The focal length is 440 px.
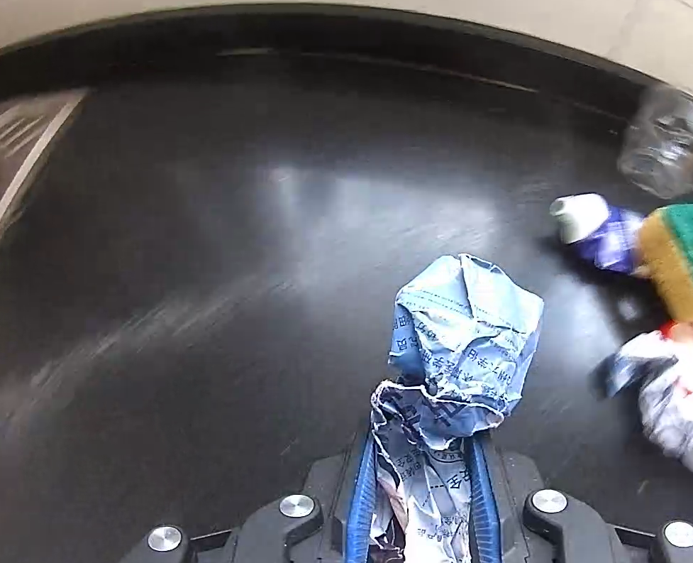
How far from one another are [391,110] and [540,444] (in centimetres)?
24.3

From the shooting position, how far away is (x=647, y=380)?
0.200 metres

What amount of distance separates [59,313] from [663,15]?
484mm

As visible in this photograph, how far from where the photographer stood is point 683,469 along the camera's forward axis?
0.183m

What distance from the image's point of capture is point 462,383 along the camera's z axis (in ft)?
0.318

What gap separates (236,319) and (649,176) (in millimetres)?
300

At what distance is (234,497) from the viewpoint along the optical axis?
19.6 centimetres

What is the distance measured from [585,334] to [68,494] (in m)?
0.317

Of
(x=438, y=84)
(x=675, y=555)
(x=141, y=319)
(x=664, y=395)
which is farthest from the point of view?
(x=438, y=84)

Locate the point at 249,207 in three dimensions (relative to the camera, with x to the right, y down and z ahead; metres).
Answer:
(-0.062, -0.046, 0.268)

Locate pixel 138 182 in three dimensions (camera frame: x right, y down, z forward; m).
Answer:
(-0.151, -0.072, 0.284)

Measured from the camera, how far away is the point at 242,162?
28.5 cm

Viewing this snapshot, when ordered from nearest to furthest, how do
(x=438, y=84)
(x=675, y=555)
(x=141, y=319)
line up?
(x=675, y=555), (x=141, y=319), (x=438, y=84)

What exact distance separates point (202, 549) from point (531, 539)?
0.065 m

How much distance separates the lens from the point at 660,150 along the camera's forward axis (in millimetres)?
247

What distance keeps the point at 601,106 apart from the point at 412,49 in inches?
6.39

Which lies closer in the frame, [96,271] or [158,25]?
[96,271]

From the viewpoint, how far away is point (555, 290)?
236 mm

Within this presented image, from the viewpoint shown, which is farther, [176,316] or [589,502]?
[176,316]

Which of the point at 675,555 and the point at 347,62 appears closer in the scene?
the point at 675,555

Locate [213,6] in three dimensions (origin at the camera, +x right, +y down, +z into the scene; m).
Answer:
(-0.125, -0.239, 0.315)

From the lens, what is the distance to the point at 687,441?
0.174 metres

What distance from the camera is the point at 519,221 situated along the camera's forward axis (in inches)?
10.11
